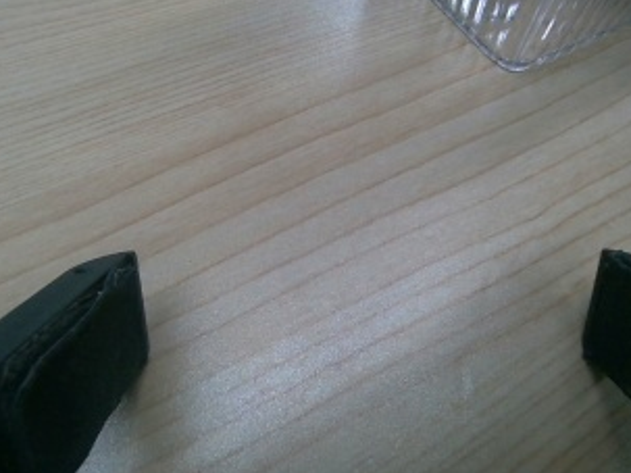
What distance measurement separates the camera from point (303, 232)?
118 millimetres

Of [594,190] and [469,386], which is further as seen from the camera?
[594,190]

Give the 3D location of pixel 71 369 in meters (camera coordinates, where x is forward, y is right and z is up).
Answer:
(0.064, -0.035, -0.019)

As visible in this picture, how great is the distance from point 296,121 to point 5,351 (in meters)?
0.097

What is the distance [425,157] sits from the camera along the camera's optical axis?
13.0 centimetres

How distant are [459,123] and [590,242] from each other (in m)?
0.049

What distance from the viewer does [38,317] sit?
2.44 inches

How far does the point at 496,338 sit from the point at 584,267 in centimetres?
3.3

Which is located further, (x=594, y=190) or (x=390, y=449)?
(x=594, y=190)

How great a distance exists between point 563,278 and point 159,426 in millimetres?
104

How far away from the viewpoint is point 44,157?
0.124 m

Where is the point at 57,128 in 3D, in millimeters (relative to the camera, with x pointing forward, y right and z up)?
(128, -73, 31)

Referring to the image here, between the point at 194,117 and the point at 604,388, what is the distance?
127 mm

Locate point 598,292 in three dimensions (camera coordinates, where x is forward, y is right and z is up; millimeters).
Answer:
(88, 55, -11)

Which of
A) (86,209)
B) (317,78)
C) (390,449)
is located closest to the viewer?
(390,449)

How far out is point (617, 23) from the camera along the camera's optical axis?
5.99 inches

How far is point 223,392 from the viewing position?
100 millimetres

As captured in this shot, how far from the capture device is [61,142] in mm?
126

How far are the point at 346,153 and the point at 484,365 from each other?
0.218 ft

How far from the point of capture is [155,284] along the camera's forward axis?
110 millimetres

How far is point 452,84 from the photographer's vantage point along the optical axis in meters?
0.142

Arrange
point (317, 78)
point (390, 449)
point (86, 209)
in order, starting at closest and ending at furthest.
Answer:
point (390, 449)
point (86, 209)
point (317, 78)

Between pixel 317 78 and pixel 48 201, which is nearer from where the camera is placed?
pixel 48 201
